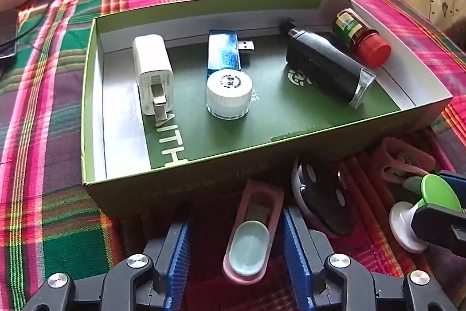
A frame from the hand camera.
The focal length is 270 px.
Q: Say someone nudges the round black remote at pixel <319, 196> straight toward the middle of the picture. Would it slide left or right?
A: Left.
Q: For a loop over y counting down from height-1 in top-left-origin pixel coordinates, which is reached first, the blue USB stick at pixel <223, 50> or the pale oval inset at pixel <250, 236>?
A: The pale oval inset.
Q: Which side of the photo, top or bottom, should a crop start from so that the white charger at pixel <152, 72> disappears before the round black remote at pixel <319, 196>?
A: Top.
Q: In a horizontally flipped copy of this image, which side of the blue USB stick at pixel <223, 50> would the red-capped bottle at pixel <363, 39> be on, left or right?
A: Left.
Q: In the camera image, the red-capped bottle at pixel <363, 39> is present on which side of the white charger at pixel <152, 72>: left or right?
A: Right.
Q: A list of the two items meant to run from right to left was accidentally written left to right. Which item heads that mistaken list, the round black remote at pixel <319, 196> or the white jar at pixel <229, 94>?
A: The white jar.
